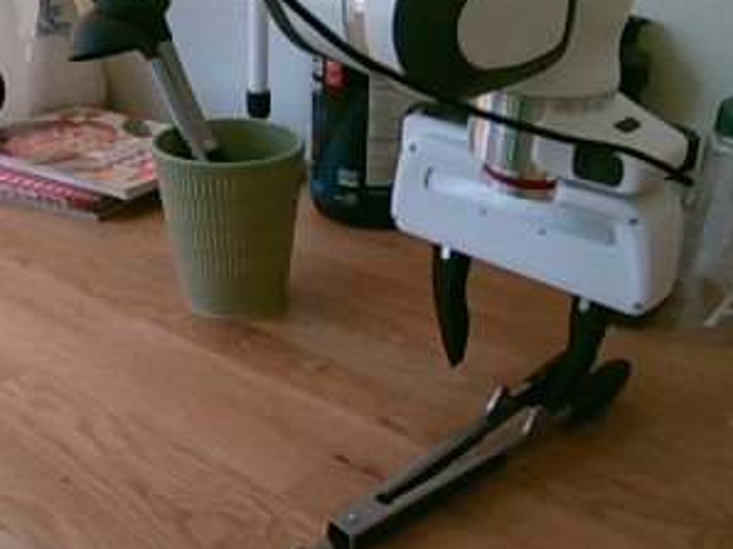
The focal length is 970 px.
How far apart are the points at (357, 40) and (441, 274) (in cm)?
21.5
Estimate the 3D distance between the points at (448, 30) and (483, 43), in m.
0.022
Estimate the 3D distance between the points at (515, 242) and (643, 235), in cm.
9.1
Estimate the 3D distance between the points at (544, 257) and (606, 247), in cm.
4.4
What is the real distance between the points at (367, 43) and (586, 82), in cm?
13.4
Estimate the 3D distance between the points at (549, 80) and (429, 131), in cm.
11.6
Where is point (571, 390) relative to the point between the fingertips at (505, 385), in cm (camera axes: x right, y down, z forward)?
3.8, 0.3, -3.6
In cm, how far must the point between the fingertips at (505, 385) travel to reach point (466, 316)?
5.7
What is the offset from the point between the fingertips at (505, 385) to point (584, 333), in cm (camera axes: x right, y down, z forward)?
3.5, -3.4, -7.6
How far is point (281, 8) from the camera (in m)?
0.569
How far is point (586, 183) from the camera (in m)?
0.558
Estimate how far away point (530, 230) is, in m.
0.614
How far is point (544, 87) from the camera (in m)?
0.547
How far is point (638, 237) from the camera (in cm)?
55.7
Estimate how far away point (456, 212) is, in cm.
64.9
